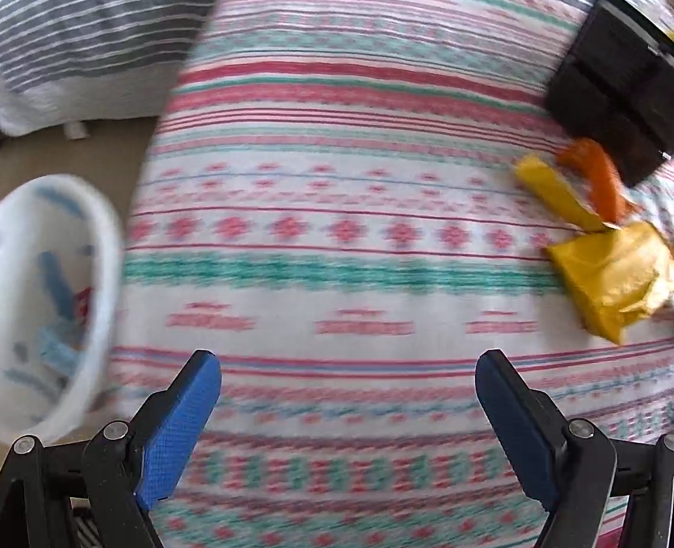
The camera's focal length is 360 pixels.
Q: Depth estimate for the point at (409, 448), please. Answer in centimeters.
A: 14.1 cm.
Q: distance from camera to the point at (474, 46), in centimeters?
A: 24.3 cm.
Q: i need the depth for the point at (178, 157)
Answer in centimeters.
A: 19.2 cm.
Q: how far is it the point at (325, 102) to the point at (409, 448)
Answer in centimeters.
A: 19.6 cm.
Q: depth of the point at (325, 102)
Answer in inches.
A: 8.2 in.
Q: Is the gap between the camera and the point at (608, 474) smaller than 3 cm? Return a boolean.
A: False
